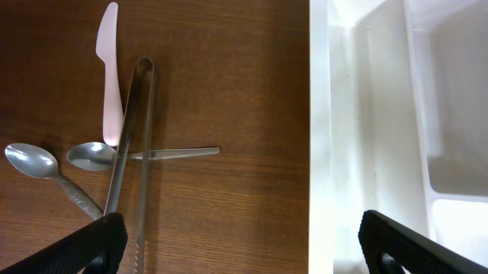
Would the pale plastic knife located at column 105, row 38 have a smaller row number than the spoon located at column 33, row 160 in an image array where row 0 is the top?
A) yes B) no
A)
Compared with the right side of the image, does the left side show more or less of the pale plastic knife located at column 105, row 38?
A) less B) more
B)
